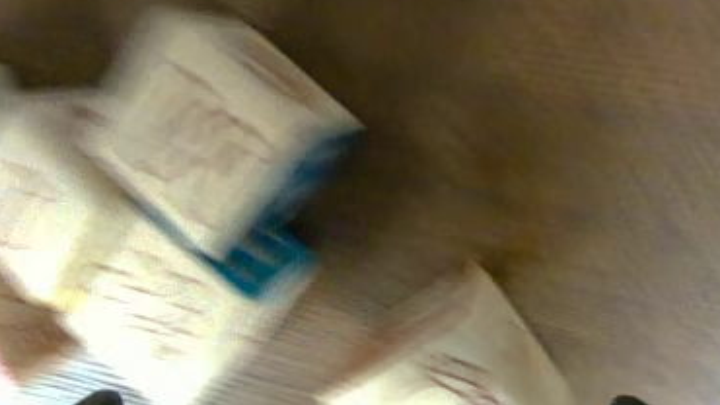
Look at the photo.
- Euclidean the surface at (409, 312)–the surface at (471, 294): 17 mm
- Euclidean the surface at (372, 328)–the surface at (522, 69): 62 mm
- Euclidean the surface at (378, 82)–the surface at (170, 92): 41 mm
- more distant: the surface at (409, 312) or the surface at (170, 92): the surface at (409, 312)
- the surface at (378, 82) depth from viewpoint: 125 mm
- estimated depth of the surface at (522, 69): 117 mm
